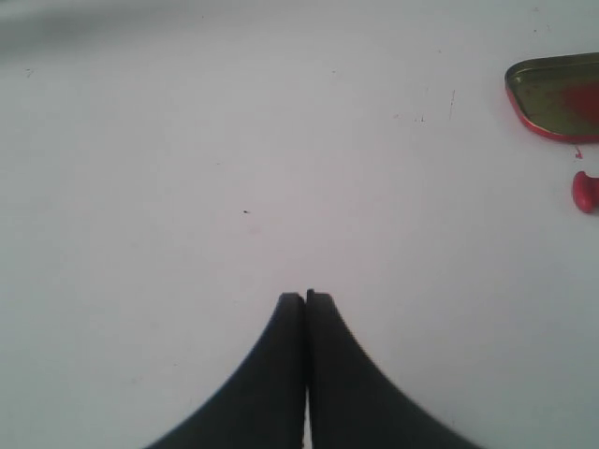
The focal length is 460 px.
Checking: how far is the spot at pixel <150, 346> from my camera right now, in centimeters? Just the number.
23.2
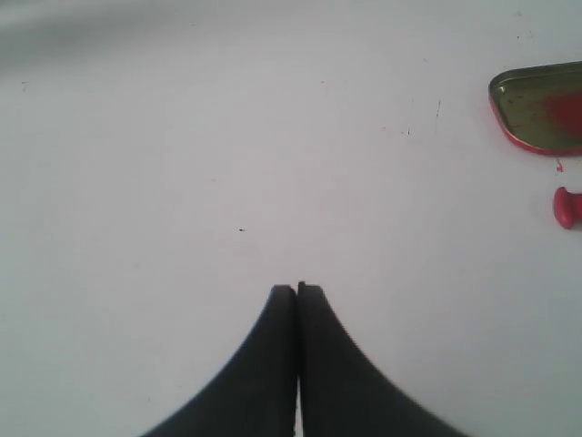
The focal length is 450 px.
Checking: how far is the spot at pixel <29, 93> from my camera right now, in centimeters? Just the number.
41.4
